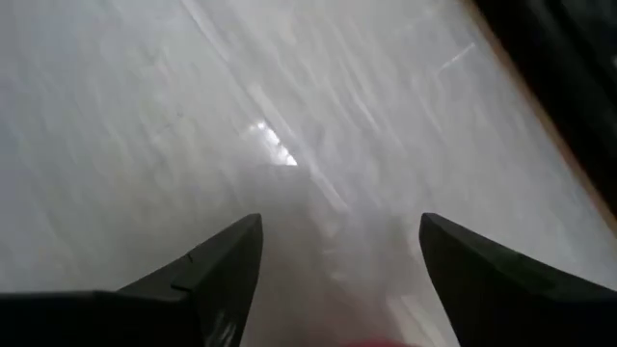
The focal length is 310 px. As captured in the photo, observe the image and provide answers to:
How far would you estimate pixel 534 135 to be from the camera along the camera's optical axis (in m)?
0.154

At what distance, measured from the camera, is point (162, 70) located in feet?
0.434

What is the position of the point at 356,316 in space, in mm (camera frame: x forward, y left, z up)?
(135, -20, -62)

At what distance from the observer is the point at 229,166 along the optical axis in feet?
0.436

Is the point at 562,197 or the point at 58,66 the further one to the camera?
the point at 562,197

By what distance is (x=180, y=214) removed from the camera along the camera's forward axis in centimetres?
12.8

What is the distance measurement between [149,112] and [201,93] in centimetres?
2.2

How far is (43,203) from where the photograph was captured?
0.121 m

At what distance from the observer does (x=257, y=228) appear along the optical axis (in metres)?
0.098

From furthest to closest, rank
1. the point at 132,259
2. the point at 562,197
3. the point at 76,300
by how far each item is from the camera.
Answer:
the point at 562,197
the point at 132,259
the point at 76,300

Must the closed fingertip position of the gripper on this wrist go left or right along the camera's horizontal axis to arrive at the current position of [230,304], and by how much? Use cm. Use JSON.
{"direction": "left", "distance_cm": 3.0}

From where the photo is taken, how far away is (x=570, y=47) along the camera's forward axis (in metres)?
0.143

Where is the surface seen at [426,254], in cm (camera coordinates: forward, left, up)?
(10.0, -3.8, -2.6)

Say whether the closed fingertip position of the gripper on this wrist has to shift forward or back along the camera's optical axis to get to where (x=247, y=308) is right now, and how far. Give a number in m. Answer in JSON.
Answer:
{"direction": "back", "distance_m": 0.020}

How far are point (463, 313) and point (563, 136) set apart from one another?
126 mm

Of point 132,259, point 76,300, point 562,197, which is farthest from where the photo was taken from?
point 562,197

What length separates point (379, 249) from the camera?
0.457 ft

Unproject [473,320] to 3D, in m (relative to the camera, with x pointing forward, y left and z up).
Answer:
(0.076, -0.040, -0.036)

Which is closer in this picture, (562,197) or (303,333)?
(303,333)

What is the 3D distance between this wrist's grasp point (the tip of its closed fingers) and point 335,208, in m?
0.029

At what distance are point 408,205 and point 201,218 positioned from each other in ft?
0.299

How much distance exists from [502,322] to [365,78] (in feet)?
0.364

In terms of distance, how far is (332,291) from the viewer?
0.441 feet

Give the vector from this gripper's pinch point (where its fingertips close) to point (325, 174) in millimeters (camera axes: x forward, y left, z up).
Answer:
(29, 3, 19)

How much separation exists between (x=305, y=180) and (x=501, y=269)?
3.34 inches

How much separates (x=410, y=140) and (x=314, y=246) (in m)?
0.066

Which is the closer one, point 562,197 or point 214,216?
point 214,216
